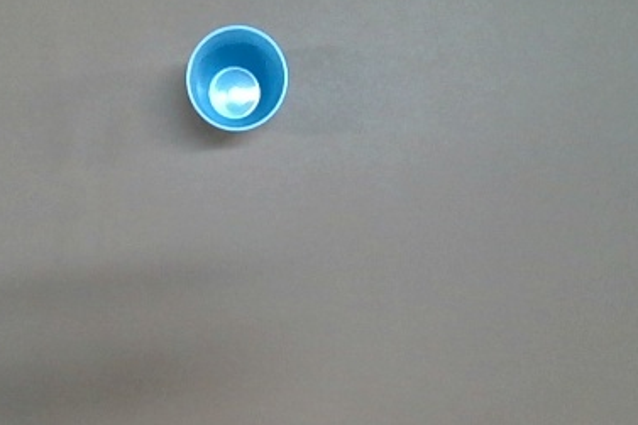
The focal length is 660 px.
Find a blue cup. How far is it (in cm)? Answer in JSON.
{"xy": [239, 75], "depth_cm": 59.5}
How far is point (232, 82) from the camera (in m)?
0.597
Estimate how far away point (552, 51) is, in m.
0.597
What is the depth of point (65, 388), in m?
0.659
